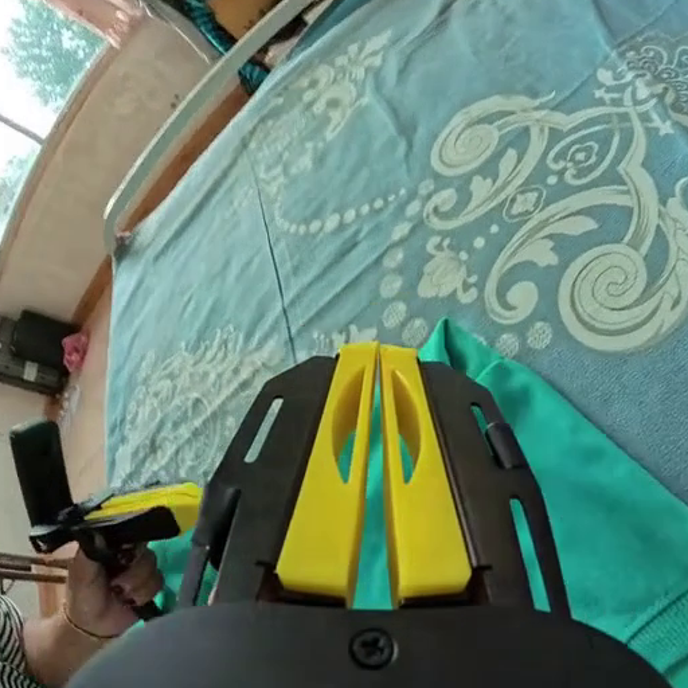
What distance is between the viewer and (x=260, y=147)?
673 mm

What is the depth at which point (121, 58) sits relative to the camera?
7.995 feet

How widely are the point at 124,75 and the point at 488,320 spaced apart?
3.923 meters

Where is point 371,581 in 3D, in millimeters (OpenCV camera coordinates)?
(18, 182, 254)

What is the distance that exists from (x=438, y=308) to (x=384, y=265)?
84 mm

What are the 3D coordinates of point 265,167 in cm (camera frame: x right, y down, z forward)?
(-14.3, -31.3, 62.2)

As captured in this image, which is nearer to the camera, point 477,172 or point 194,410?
point 477,172

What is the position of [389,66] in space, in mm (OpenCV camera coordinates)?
(61, -431, 491)

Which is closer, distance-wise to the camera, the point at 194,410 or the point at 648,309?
the point at 648,309

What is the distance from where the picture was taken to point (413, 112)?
0.420m

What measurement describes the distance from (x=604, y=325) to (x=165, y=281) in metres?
0.767

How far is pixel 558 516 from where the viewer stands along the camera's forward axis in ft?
0.604

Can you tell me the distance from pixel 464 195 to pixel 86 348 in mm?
4872

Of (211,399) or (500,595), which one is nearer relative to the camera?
(500,595)

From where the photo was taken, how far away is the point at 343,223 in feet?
1.425

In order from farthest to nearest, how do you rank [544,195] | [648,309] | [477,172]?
[477,172] > [544,195] > [648,309]

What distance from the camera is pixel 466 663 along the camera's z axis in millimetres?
40

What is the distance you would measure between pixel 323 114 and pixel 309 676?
67.8 cm

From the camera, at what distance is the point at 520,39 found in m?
0.340

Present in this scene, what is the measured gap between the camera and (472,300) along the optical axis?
0.295m

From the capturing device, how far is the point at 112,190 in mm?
3303

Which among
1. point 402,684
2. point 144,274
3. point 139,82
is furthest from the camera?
point 139,82

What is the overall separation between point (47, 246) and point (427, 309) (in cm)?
485.8
